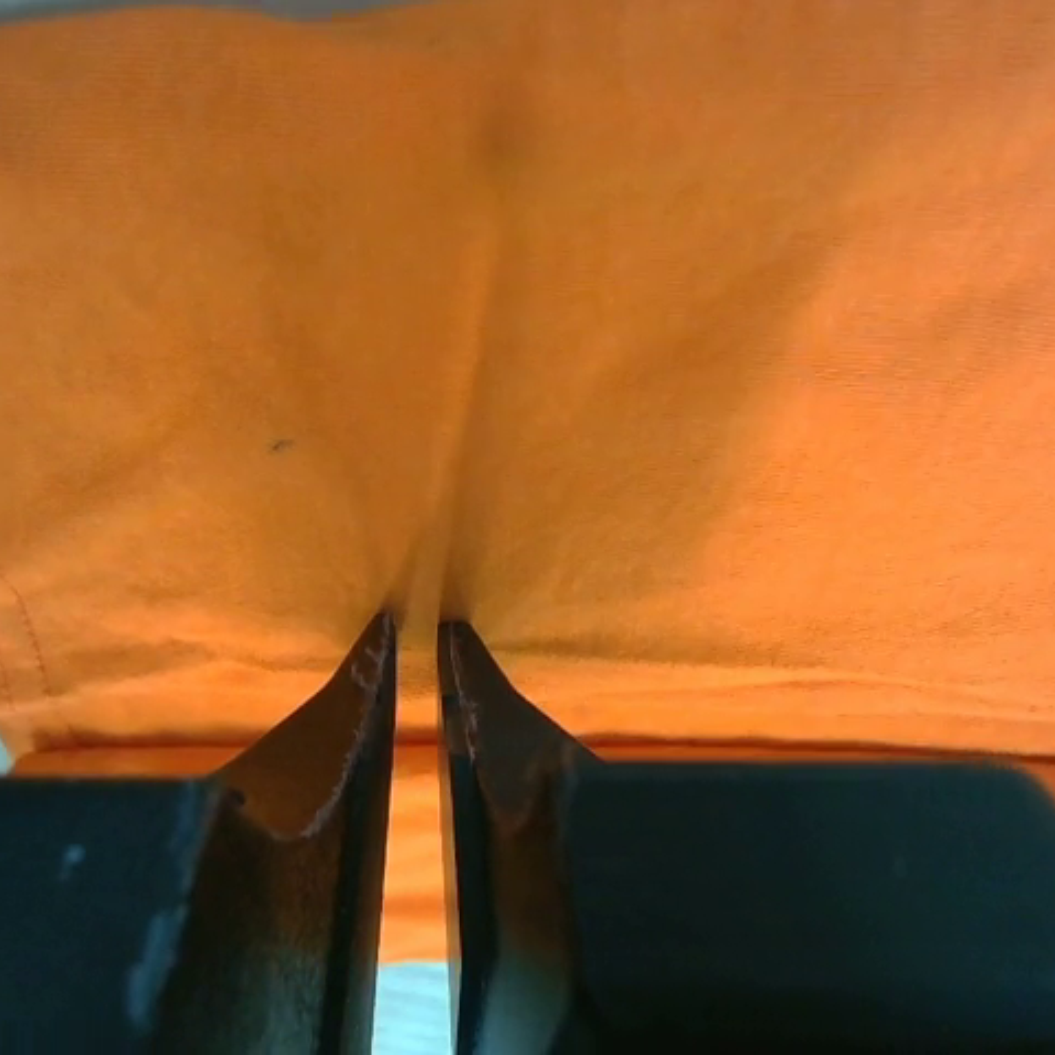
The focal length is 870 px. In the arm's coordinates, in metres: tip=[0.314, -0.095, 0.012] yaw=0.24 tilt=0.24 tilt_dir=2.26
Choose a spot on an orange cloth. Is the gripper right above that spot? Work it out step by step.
Orange cloth: at (673, 341)
Where the gripper would land: (421, 628)
Offset right in the image ≈ 0.034 m
Offset up in the image ≈ 0.055 m
Image right, in the arm's axes = (cos(yaw), sin(yaw)) = (cos(0.24), sin(0.24)) = (0.971, 0.238)
Image up, in the arm's axes = (-sin(yaw), cos(yaw)) = (-0.238, 0.971)
Move = offset right * image right + offset up * image up = 0.034 * (0.971, 0.238) + 0.055 * (-0.238, 0.971) = (0.020, 0.061) m
Goal = tip + move = (0.314, -0.095) + (0.020, 0.061) = (0.334, -0.034) m
Distance to move = sqrt(0.020^2 + 0.061^2) = 0.064 m
Lined up (within 0.02 m)? 0.064 >= 0.02, so no
